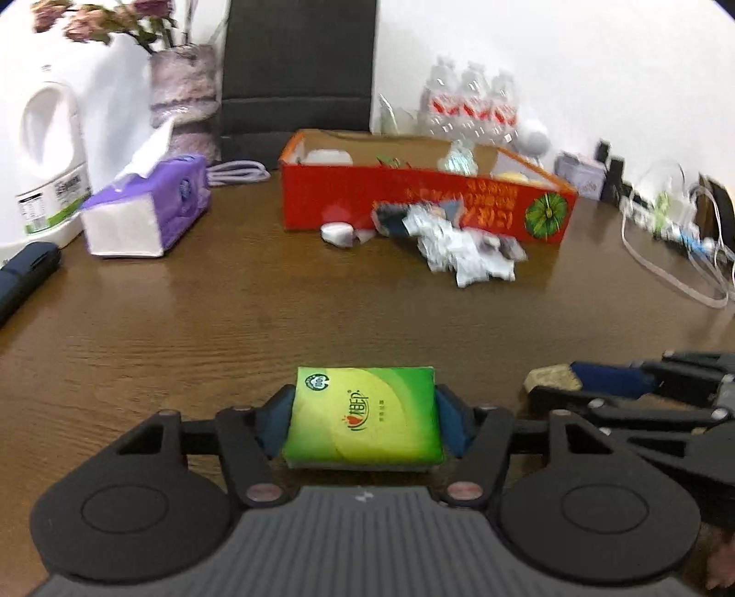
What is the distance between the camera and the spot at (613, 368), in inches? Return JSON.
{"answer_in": 6.4}

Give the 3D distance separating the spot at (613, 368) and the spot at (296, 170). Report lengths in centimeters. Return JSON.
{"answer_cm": 29.4}

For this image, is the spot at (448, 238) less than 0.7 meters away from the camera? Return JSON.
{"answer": true}

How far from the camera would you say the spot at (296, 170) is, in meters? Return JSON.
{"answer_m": 0.292}

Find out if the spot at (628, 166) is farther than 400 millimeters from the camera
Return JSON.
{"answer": true}

